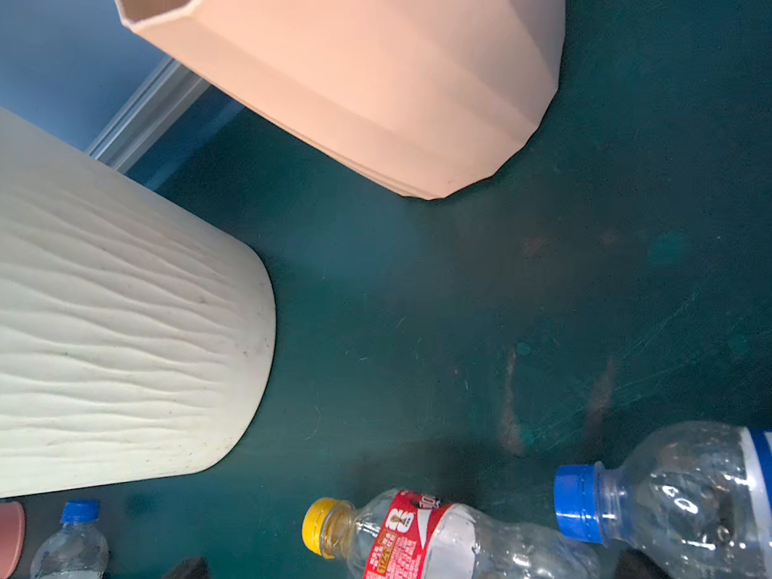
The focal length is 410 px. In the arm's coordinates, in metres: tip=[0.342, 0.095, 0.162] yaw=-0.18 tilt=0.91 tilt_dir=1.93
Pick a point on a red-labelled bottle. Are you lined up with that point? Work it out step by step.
Red-labelled bottle: at (445, 578)
Going straight down, the gripper lands at: (551, 512)
Gap right in the image ~ -0.035 m
Gap up in the image ~ -0.023 m
Image right, in the arm's axes = (cos(yaw), sin(yaw)) = (cos(-0.18), sin(-0.18)) = (0.984, -0.179)
Image up, in the arm's axes = (-sin(yaw), cos(yaw)) = (0.179, 0.984)
Move = gap right * image right + gap up * image up = -0.035 * (0.984, -0.179) + (-0.023) * (0.179, 0.984) = (-0.039, -0.016) m
New position = tip + move = (0.342, 0.095) + (-0.039, -0.016) = (0.303, 0.079) m
Length of the move = sqrt((-0.039)**2 + (-0.016)**2) = 0.042 m
Lined up (within 0.02 m)? 0.042 >= 0.02, so no
